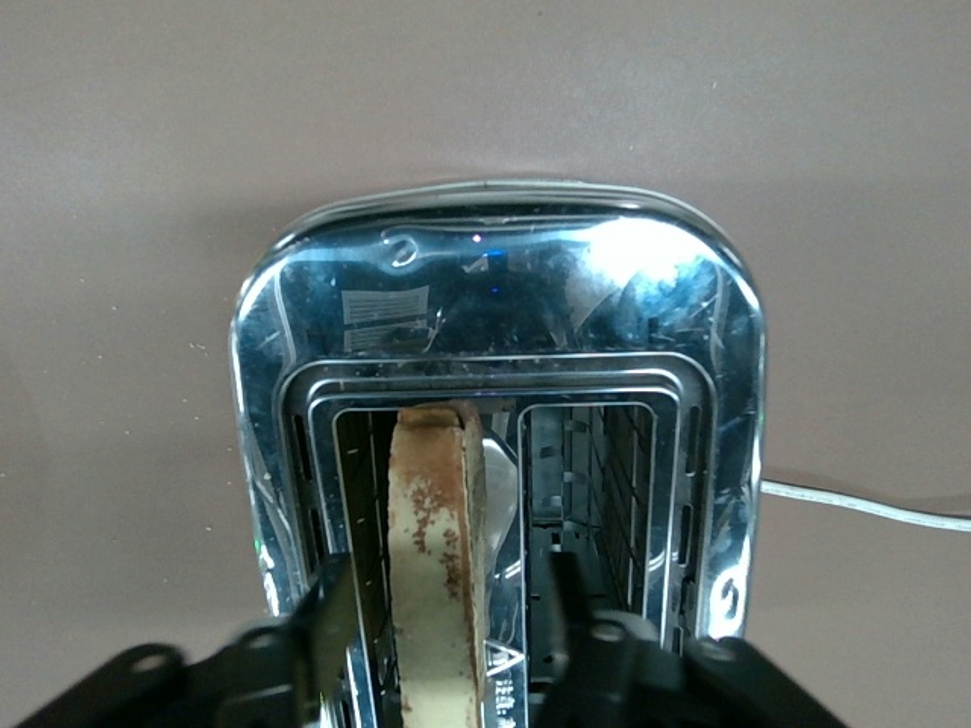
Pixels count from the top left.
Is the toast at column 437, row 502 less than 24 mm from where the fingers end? no
